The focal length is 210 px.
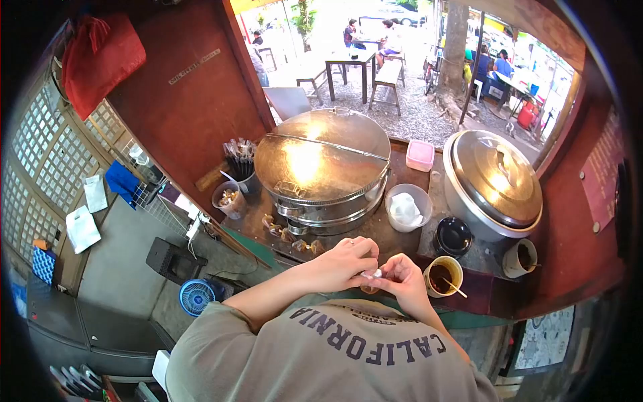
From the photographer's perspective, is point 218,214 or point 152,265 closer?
point 218,214

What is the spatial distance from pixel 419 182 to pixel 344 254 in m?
0.504

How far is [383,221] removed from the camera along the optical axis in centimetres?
64.9

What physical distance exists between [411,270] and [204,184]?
2.205 feet

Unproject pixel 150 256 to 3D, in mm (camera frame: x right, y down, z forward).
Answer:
(-1488, 398, 1332)

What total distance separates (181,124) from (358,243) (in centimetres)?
60.3

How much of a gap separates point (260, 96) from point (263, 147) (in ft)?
1.028

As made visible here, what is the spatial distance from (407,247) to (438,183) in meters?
0.290

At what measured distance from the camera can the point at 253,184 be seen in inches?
30.44

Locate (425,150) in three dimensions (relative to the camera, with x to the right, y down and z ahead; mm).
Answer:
(414, -235, 702)

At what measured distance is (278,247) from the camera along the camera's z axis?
653mm

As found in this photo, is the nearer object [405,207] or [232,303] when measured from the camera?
[232,303]

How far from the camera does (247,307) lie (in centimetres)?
33.1

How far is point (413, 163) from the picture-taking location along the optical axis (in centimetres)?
70.5

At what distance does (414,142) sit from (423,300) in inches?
25.43

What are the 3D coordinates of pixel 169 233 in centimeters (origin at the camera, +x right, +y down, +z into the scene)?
(-137.9, 20.3, 151.5)

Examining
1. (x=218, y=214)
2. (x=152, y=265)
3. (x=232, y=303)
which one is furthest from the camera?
(x=152, y=265)

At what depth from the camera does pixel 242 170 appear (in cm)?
72.3

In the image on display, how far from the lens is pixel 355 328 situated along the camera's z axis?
244mm

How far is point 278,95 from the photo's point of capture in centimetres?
73.3

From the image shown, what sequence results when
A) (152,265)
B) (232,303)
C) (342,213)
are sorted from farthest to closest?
(152,265) > (342,213) > (232,303)

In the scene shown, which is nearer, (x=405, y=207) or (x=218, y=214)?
(x=405, y=207)

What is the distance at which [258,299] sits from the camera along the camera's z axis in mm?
336
